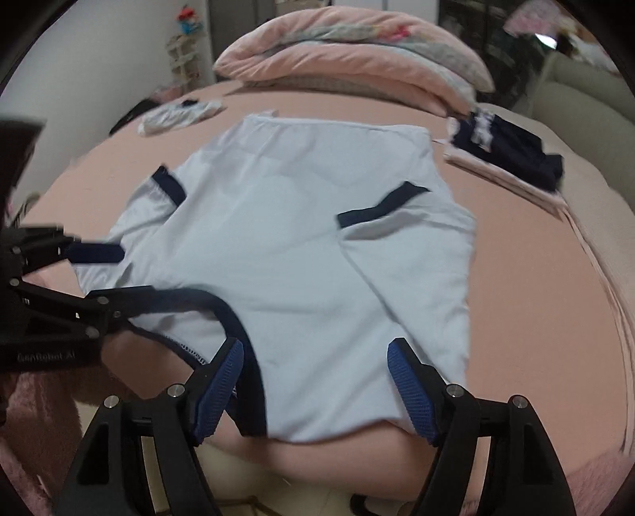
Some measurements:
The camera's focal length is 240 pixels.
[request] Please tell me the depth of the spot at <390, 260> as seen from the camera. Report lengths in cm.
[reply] 16.1 cm
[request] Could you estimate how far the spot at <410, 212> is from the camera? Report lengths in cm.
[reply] 17.7 cm
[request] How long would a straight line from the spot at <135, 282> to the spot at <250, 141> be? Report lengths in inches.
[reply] 11.8 in
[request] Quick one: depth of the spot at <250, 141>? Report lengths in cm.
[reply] 35.4 cm
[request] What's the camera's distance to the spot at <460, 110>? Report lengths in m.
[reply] 0.491 m
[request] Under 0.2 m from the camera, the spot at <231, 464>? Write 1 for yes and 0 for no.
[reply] 1
